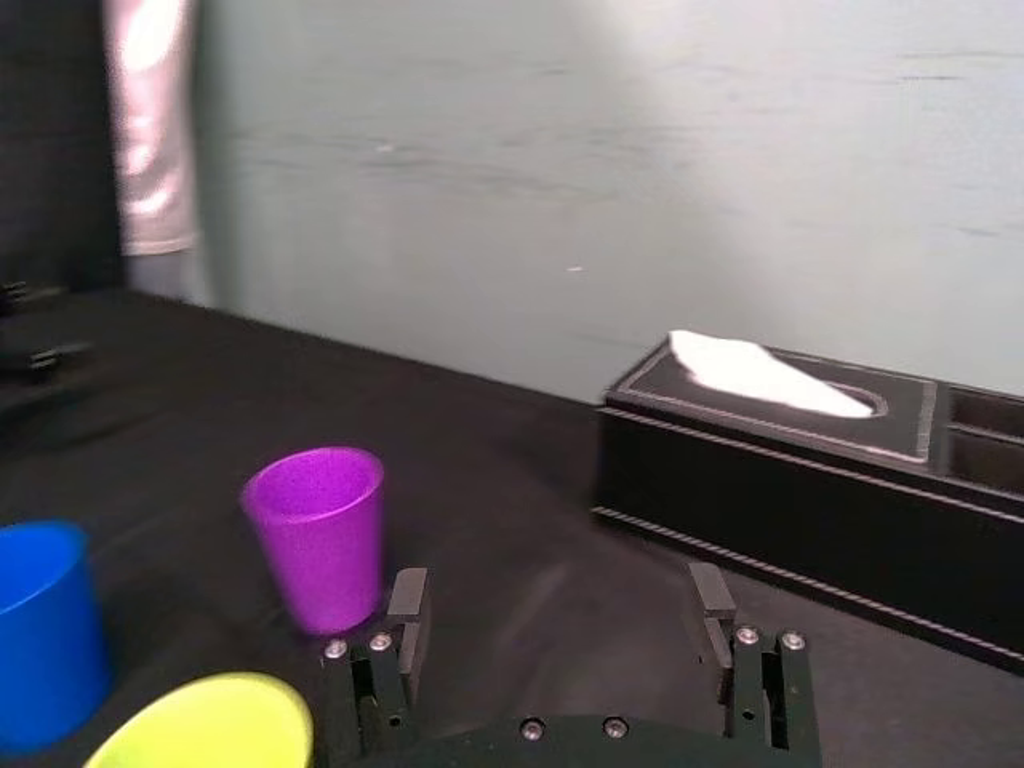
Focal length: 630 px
How long is the purple cup at pixel (317, 535) from one end to the other in cm? Digits only. Answer: 9.6
How far are the black tissue box at pixel (800, 480) and the blue cup at pixel (40, 632) from each other in cm? Digits only. Answer: 35.2
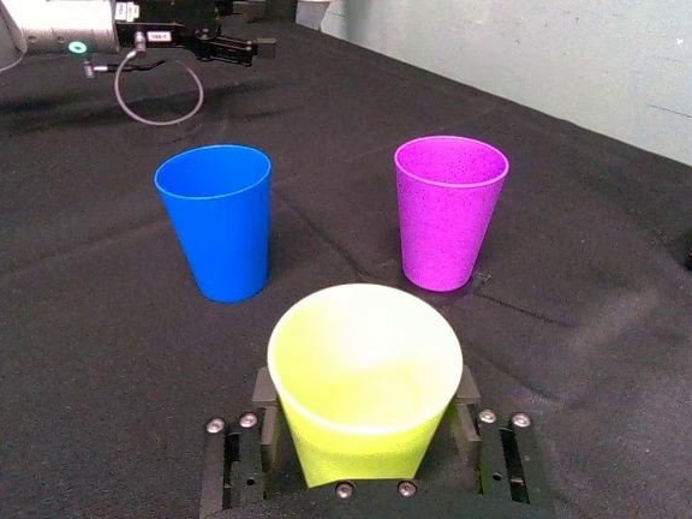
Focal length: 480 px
How far are the purple cup at pixel (449, 213) and the blue cup at pixel (222, 225) from each other in cm? Digits only. Answer: 12.2
